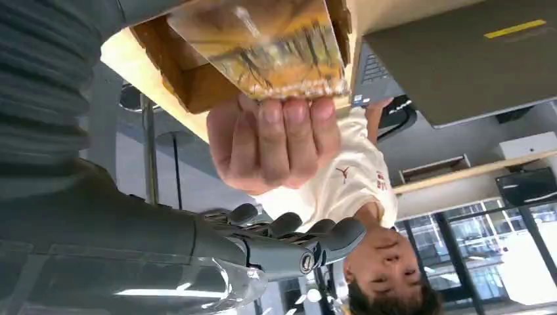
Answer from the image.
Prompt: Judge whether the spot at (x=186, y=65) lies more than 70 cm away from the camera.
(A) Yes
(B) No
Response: (B) No

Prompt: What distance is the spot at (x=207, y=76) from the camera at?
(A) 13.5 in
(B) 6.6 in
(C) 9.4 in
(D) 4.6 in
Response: (A) 13.5 in

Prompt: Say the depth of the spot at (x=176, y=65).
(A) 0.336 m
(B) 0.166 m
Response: (A) 0.336 m

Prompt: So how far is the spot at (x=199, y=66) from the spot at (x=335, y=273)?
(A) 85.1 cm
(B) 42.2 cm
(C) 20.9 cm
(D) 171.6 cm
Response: (D) 171.6 cm

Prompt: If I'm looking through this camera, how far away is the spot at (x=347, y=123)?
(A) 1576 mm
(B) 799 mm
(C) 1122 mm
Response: (B) 799 mm

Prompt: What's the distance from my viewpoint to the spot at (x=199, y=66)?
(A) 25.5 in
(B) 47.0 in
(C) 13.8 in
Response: (C) 13.8 in

